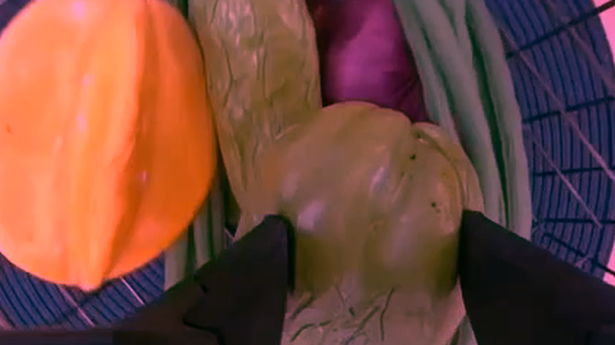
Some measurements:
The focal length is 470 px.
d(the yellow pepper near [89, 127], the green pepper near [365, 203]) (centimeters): 9
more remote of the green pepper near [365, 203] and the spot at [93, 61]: spot at [93, 61]
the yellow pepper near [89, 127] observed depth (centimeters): 14
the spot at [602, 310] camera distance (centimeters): 6
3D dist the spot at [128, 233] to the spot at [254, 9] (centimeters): 8
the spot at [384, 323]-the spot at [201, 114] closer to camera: spot at [384, 323]
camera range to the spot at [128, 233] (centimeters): 14
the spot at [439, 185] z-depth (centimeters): 10
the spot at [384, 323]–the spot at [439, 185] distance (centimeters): 3
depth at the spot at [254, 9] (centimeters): 13
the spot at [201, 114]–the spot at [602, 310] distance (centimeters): 12
